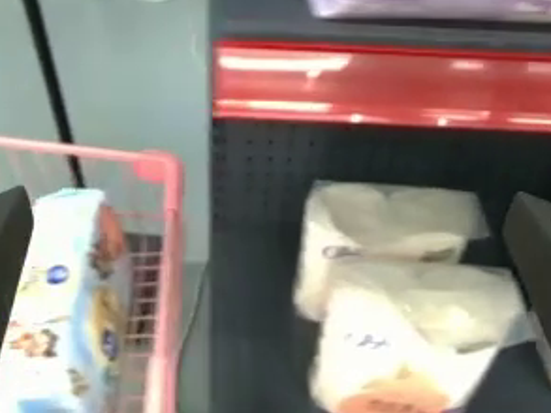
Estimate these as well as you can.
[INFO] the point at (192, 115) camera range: 175.5 cm
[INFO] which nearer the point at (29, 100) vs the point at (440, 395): the point at (440, 395)
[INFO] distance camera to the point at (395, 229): 59.6 cm
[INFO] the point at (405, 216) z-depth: 60.9 cm
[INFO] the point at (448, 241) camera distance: 60.7 cm
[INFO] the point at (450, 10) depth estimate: 33.7 cm
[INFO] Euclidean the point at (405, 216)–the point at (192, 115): 122.9 cm
